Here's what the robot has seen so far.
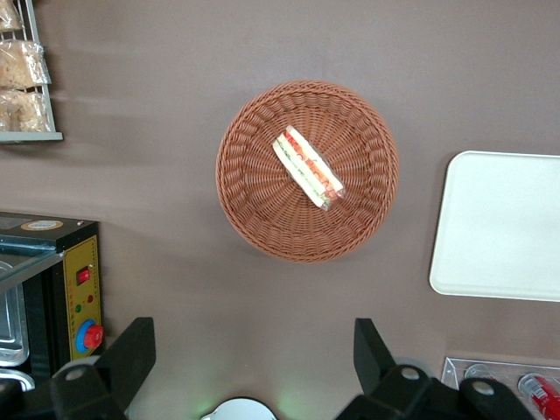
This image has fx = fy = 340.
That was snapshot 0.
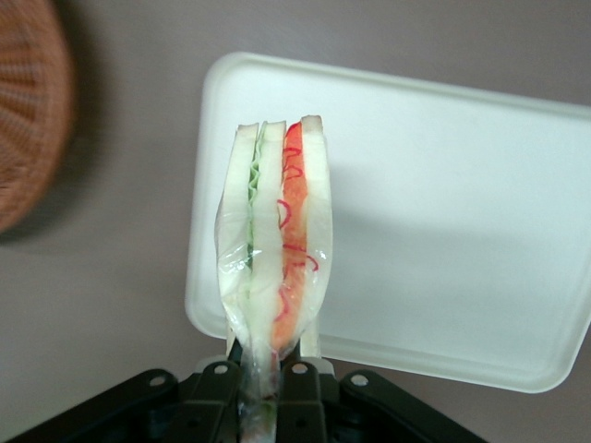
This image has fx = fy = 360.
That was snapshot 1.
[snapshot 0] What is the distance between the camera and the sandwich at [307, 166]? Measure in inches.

19.9 inches

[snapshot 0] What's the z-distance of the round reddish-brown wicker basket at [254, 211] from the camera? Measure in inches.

24.0 inches

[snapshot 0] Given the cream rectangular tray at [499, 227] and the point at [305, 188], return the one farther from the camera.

the cream rectangular tray at [499, 227]

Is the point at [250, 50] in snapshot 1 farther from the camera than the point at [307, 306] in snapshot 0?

nope

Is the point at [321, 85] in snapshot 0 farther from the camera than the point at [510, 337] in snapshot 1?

yep

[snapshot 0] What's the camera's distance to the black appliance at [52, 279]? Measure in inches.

20.8 inches

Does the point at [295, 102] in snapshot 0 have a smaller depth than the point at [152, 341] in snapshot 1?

nope

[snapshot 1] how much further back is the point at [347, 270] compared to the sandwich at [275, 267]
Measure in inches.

8.4 inches

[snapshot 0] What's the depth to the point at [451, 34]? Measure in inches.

21.1 inches

